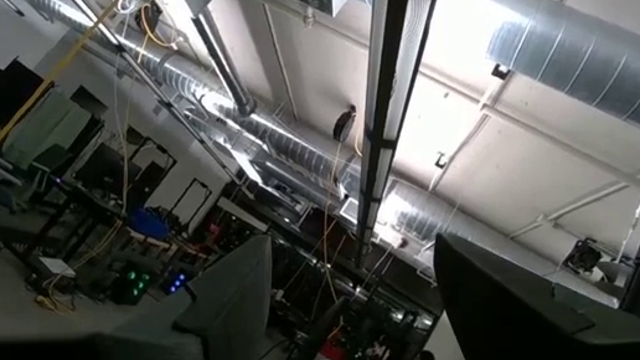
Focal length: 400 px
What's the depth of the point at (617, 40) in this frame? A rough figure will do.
Approximately 1.53 meters.
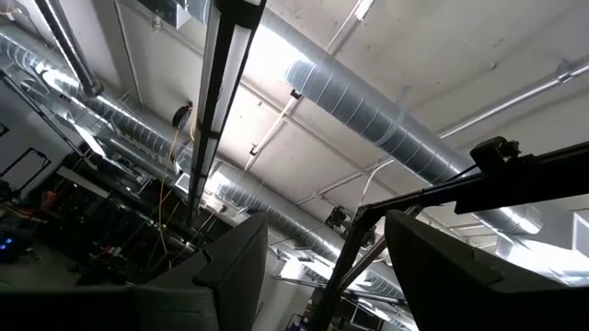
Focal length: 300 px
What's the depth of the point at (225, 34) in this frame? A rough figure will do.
Approximately 1.25 meters.
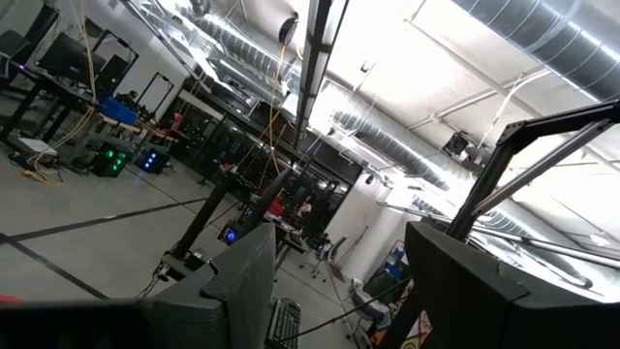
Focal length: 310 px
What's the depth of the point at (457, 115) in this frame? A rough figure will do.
Approximately 3.69 meters.
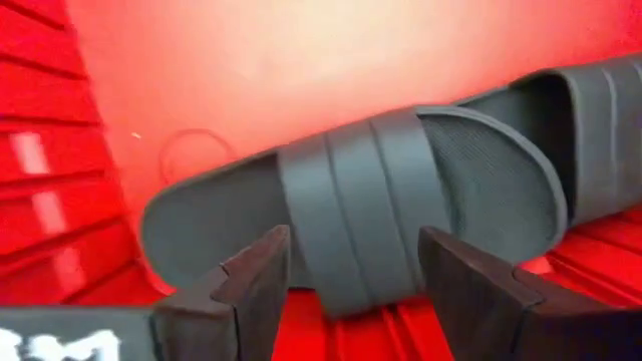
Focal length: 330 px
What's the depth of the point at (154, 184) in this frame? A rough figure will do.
Approximately 0.21 meters.
